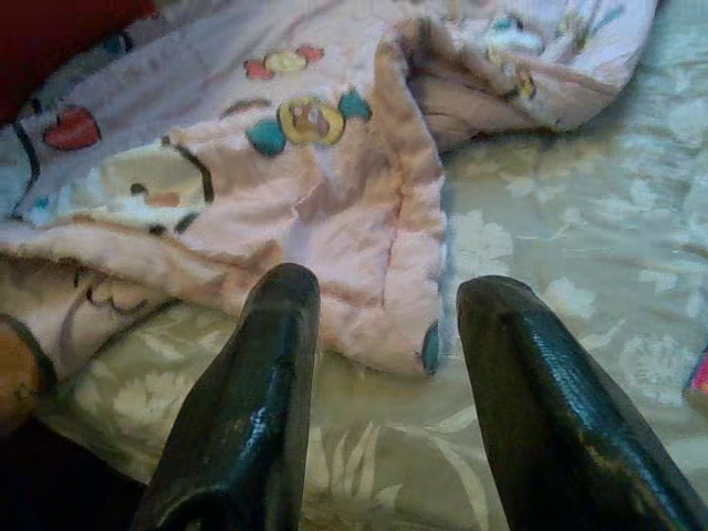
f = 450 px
Q: checking depth order, the spot at pixel 514,142 or the spot at pixel 586,319 nearer the camera?
A: The spot at pixel 586,319
Q: Please report the distance between the lens and the spot at pixel 520,341.
A: Around 7 cm
Q: How much distance separates the camera from the spot at pixel 28,122?
A: Around 53 cm
Q: Calculate the distance from the spot at pixel 586,319 to the spot at pixel 97,214.
A: Around 43 cm
Q: How far is the spot at pixel 468,70 located from the spot at pixel 28,122?
A: Around 51 cm
